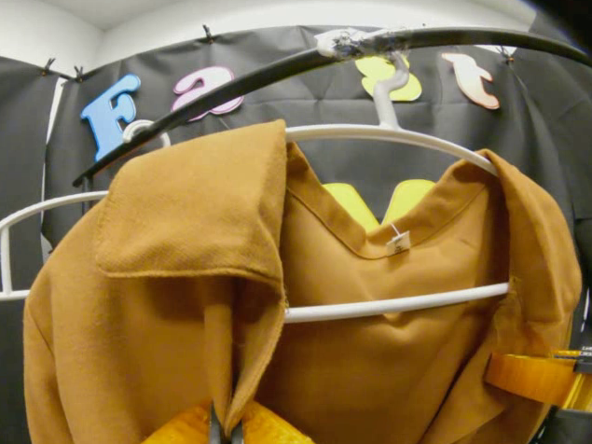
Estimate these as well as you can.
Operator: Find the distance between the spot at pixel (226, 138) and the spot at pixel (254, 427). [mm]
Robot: Approximately 130 mm
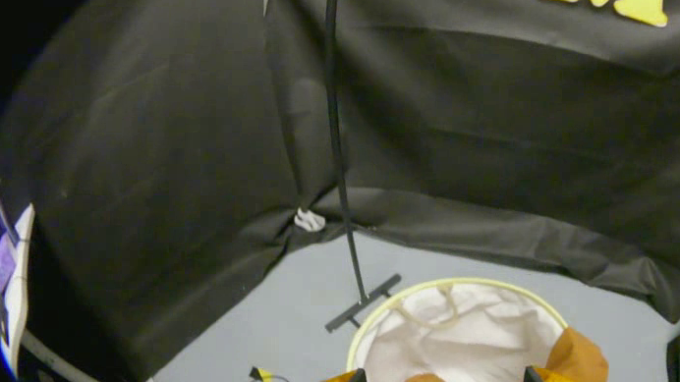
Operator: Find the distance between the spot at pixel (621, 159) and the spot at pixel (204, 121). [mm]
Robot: Approximately 1118 mm
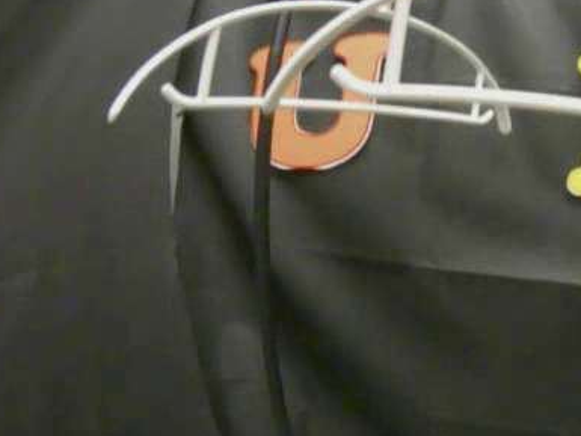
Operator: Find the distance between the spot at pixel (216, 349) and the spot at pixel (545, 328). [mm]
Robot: Approximately 690 mm
